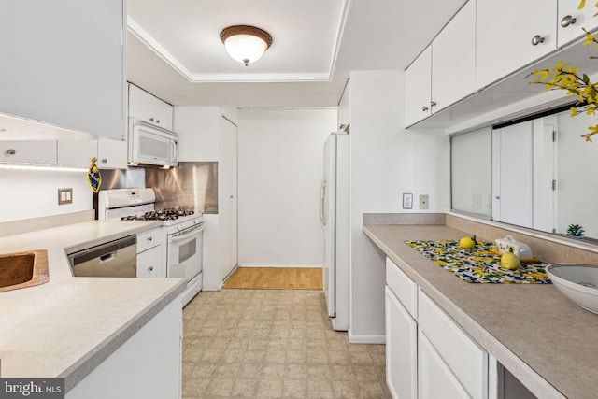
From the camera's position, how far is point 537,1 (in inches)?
39.8

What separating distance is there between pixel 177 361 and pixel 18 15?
1066 mm

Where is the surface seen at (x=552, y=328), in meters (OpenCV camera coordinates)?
(0.67, 0.34, 0.76)

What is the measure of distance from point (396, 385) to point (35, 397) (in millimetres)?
1558

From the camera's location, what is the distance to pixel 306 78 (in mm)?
2713

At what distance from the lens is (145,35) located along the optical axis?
2.05 m

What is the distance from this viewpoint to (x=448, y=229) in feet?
7.34

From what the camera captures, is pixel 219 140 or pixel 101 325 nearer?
pixel 101 325

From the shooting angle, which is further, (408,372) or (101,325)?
(408,372)

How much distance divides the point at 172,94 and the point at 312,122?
6.74 feet

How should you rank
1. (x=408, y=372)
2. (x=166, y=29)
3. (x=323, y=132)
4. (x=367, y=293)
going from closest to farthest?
(x=408, y=372) → (x=166, y=29) → (x=367, y=293) → (x=323, y=132)

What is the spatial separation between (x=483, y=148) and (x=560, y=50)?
1099mm

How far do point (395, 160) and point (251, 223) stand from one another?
2706mm

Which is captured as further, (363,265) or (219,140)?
(219,140)

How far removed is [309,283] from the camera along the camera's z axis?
12.4ft

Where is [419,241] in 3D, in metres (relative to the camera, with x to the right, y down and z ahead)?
(0.74, 0.26, 1.81)

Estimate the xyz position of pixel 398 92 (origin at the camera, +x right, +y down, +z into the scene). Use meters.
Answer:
(0.81, -0.87, 2.38)

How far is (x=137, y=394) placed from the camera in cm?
82

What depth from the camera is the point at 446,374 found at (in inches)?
39.1

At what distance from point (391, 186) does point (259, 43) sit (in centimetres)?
148

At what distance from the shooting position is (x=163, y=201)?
11.7 feet

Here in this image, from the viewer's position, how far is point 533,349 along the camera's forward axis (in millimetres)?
677

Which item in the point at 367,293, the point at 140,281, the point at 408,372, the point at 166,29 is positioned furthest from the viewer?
the point at 367,293
